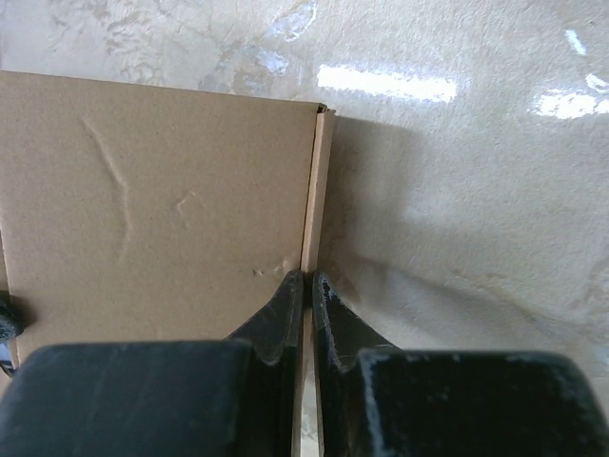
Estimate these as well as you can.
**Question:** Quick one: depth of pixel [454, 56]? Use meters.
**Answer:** about 0.140 meters

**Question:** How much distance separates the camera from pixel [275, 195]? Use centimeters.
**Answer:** about 14.2 centimeters

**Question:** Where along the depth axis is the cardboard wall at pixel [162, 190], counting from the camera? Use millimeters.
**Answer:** about 135 millimeters

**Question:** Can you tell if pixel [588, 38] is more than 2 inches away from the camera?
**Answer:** yes

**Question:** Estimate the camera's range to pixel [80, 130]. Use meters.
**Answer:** about 0.127 meters

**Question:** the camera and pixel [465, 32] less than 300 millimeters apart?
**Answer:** yes

